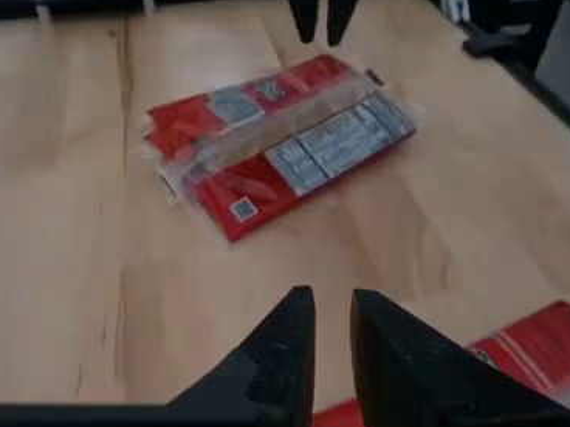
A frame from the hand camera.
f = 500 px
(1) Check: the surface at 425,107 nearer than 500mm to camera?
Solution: Yes
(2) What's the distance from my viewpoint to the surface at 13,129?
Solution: 380mm
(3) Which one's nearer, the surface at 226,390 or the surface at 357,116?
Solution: The surface at 226,390
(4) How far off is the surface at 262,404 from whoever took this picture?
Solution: 59mm
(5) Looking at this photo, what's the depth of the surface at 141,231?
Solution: 302mm
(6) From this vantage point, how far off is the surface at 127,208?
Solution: 317mm
